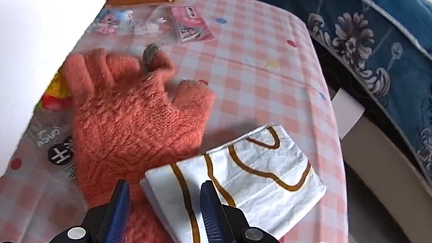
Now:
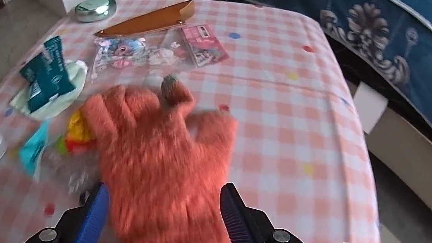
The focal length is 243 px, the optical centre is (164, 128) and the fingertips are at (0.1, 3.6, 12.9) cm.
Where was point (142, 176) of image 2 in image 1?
[114, 133]
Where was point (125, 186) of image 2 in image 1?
[96, 142]
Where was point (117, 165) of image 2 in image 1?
[90, 120]
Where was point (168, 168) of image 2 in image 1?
[141, 128]
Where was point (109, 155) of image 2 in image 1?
[83, 111]
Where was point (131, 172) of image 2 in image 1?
[103, 129]
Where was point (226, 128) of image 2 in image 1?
[203, 98]
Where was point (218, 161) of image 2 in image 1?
[192, 128]
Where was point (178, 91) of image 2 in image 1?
[159, 58]
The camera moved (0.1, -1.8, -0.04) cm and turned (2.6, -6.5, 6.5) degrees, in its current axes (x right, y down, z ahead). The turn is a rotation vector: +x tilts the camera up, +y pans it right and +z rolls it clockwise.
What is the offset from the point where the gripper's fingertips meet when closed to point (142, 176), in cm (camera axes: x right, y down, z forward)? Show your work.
Same point in image 1: (114, 133)
Lens distortion: small
With the camera's turn undone = (114, 133) rotated by (-2.6, 6.5, -6.5) degrees = (144, 148)
Parallax in y = 148 - 176 = -28 px
Pixels from centre = 148 - 128 = 20 px
Depth = (focal length * move down - pixels from centre * move ahead) / parallax = (243 * (-1.8) - 20 * (-0.04)) / (-28) = (-437.4 - (-0.8)) / (-28) = -436.6 / (-28) = 15.6 cm
Right of the camera = (x - centre x) * depth / focal length = (142 - 164) * 15.6 / 243 = -1.4 cm
Down from the camera = (y - centre y) * depth / focal length = (176 - 128) * 15.6 / 243 = 3.1 cm
Offset = (right, down, depth) - fingertips = (-1.4, 3.1, 15.6) - (0.1, 3.6, 12.9) = (-1.5, -0.5, 2.7) cm
Between the fingers? no
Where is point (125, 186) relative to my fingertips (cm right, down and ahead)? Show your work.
Same point in image 1: (96, 142)
Lens distortion: small
With the camera's turn undone = (96, 142) rotated by (-2.6, 6.5, -6.5) degrees = (127, 159)
Parallax in y = 159 - 186 = -27 px
Pixels from centre = 159 - 128 = 31 px
Depth = (focal length * move down - pixels from centre * move ahead) / parallax = (243 * (-1.8) - 31 * (-0.04)) / (-27) = (-437.4 - (-1.24)) / (-27) = -436.16 / (-27) = 16.2 cm
Right of the camera ~ -2.6 cm
Down from the camera ~ 4.0 cm
Offset = (right, down, depth) - fingertips = (-2.6, 4.0, 16.2) - (0.1, 3.6, 12.9) = (-2.7, 0.4, 3.3) cm
Between the fingers? no
